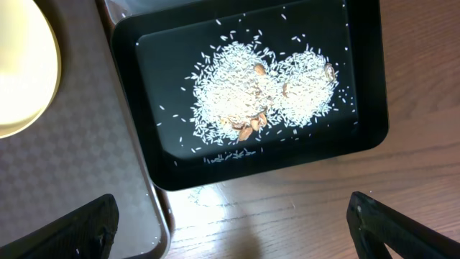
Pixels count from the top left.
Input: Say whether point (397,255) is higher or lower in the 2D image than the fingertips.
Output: Lower.
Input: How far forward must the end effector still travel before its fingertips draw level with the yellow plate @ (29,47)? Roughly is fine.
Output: 20 centimetres.
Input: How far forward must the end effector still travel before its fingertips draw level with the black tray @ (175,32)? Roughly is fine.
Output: 21 centimetres.
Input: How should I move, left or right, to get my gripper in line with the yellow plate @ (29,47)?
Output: Left.
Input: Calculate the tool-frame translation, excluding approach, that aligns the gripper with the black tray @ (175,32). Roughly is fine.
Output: 6 centimetres left, 6 centimetres up.
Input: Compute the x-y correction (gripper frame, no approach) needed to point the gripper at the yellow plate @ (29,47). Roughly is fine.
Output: 22 centimetres left, 5 centimetres up.
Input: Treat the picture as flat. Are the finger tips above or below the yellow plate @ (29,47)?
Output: Below.
